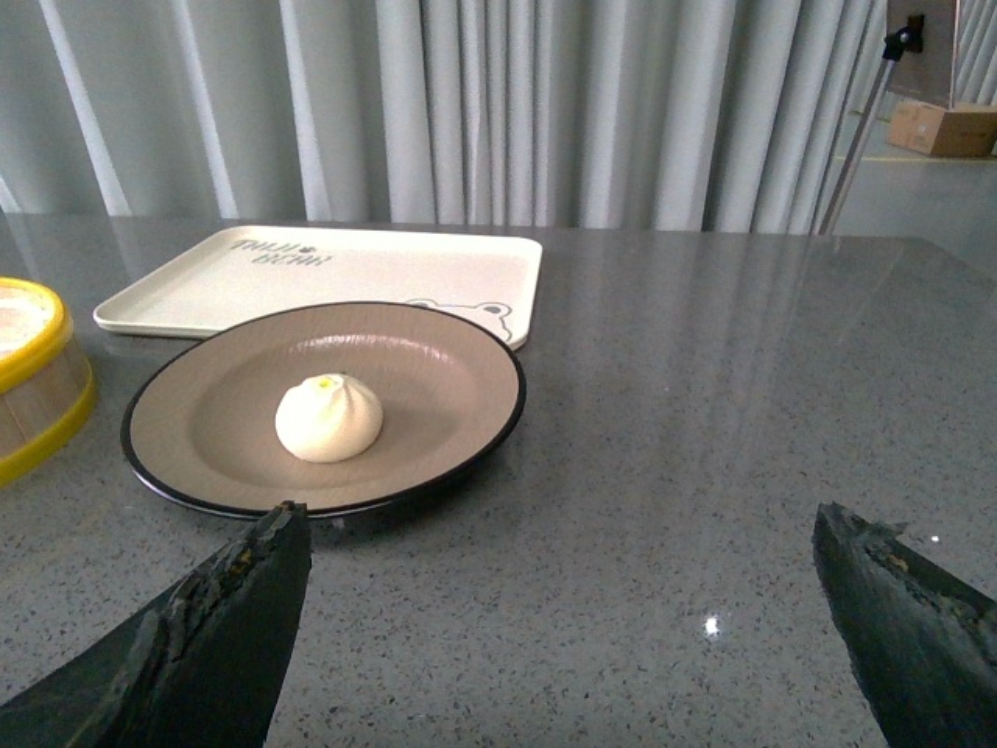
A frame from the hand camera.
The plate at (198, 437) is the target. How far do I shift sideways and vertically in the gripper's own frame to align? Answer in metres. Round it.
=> left 0.18 and down 0.13
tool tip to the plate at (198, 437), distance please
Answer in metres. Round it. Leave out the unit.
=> 0.30
